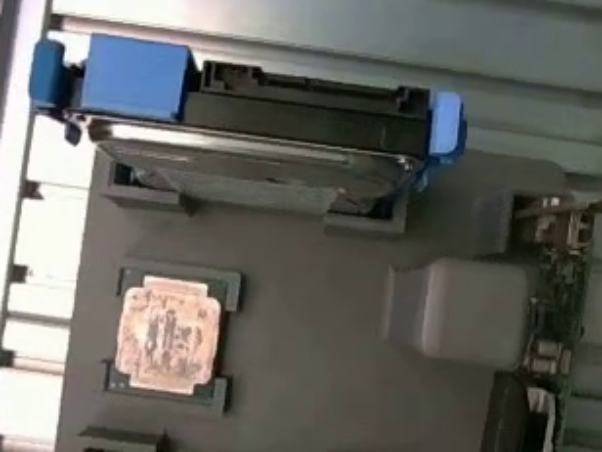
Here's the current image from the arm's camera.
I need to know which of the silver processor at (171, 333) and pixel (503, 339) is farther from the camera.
The silver processor at (171, 333)
